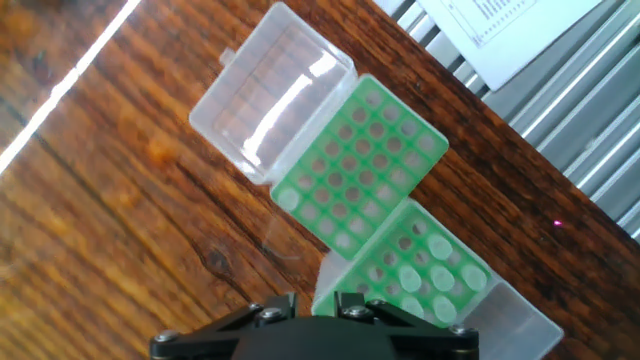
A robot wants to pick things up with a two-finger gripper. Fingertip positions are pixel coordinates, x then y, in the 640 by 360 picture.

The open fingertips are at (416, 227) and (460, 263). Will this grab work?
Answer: Yes

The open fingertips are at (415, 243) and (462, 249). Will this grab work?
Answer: Yes

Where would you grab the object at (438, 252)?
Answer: [[424, 261], [453, 231]]

